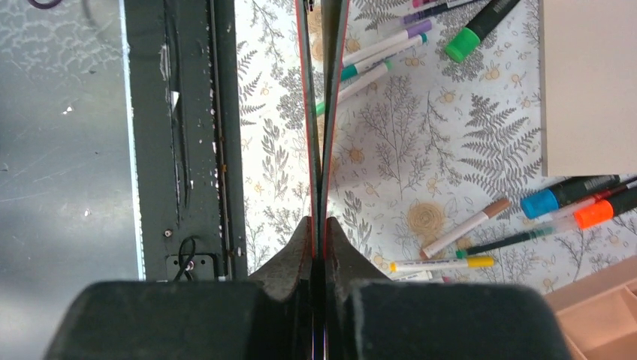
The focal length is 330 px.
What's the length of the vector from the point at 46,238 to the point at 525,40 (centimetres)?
~70.7 cm
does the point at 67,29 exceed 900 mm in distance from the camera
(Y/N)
N
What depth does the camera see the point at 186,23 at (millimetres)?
~440 mm
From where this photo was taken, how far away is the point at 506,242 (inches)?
~15.3 in
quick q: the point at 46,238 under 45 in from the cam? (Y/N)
Y
